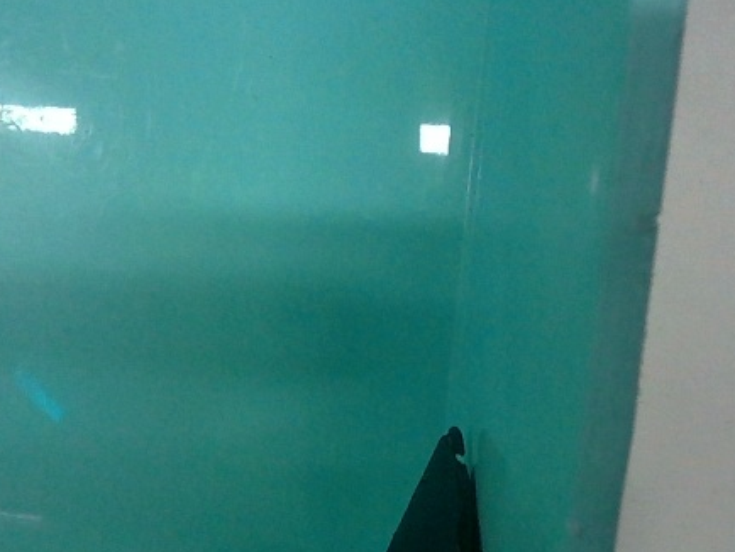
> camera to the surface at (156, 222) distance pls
0.150 m
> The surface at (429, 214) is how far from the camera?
0.142 m
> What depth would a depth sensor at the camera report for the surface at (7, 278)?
0.155 m
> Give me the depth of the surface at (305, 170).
0.145 m
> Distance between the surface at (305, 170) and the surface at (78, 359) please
0.067 m
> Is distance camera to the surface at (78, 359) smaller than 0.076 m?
No
